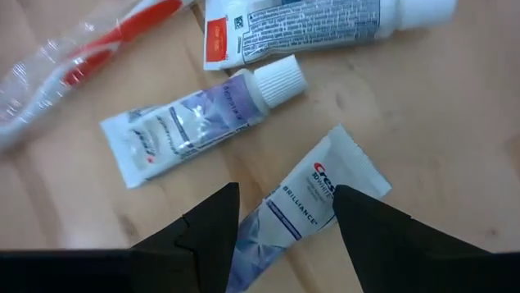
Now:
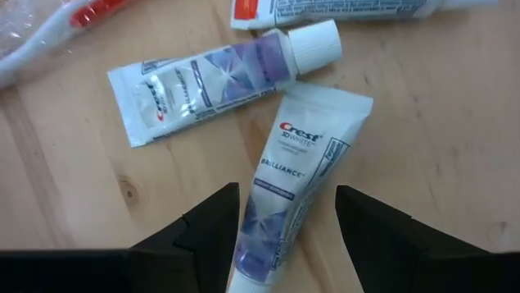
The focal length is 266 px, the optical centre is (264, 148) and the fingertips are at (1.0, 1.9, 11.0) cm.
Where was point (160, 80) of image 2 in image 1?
[145, 126]
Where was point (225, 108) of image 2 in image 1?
[206, 146]
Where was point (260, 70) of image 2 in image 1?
[231, 111]
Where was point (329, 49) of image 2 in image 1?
[293, 83]
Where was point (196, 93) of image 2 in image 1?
[178, 136]
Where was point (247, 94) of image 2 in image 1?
[224, 132]
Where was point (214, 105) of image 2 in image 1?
[195, 145]
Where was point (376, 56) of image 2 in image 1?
[344, 78]
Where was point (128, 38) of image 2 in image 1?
[116, 89]
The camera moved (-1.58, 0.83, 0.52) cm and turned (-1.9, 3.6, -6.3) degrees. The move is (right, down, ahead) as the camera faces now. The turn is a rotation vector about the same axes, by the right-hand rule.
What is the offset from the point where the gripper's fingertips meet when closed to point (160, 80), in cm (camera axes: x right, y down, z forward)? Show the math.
Same point in image 1: (145, 126)
Lens distortion: small
Without the rotation = (145, 126) rotated by (1.9, -3.6, 6.3) degrees = (128, 102)
Parallax in x = 128 - 160 = -32 px
Pixels from centre = 128 - 264 = -136 px
Depth = (focal length * move right - pixels from centre * move ahead) / parallax = (266 * (-1.58) - (-136) * 0.52) / (-32) = (-420.28 - (-70.72)) / (-32) = -349.56 / (-32) = 10.9 cm
Right of the camera = (x - centre x) * depth / focal length = (160 - 264) * 10.9 / 266 = -4.3 cm
Down from the camera = (y - centre y) * depth / focal length = (80 - 148) * 10.9 / 266 = -2.8 cm
From the fingertips = (right, down, depth) - fingertips = (-4.3, -2.8, 10.9) - (1.0, 1.9, 11.0) = (-5.3, -4.7, -0.1) cm
Between the fingers? no
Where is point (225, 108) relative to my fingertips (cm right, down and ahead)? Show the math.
Same point in image 1: (206, 146)
Lens distortion: small
Without the rotation = (206, 146) rotated by (1.9, -3.6, 6.3) degrees = (189, 130)
Parallax in x = 189 - 225 = -36 px
Pixels from centre = 189 - 264 = -75 px
Depth = (focal length * move right - pixels from centre * move ahead) / parallax = (266 * (-1.58) - (-75) * 0.52) / (-36) = (-420.28 - (-39)) / (-36) = -381.28 / (-36) = 10.6 cm
Right of the camera = (x - centre x) * depth / focal length = (225 - 264) * 10.6 / 266 = -1.6 cm
Down from the camera = (y - centre y) * depth / focal length = (108 - 148) * 10.6 / 266 = -1.6 cm
From the fingertips = (right, down, depth) - fingertips = (-1.6, -1.6, 10.6) - (1.0, 1.9, 11.0) = (-2.6, -3.5, -0.4) cm
Between the fingers? no
